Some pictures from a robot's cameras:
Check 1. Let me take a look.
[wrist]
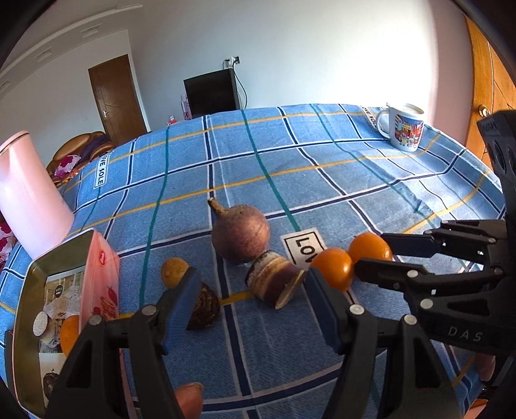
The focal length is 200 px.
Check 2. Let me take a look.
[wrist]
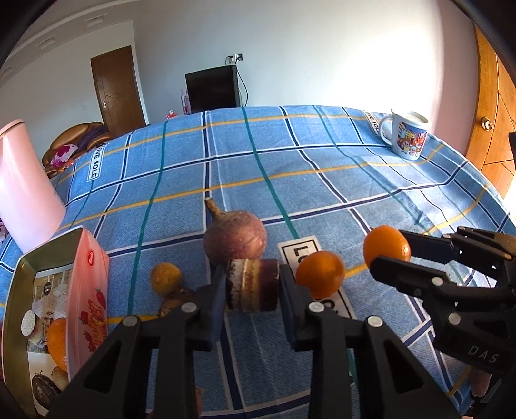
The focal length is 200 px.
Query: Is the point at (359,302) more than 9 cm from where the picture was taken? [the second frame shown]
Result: yes
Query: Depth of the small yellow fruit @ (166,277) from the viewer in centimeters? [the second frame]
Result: Somewhere near 13.2 cm.
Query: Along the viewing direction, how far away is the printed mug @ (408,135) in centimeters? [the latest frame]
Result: The depth is 28.1 cm.
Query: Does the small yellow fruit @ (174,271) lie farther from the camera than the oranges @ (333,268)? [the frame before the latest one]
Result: yes
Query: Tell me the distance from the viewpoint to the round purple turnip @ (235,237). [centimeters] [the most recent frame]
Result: Around 13.5 cm.
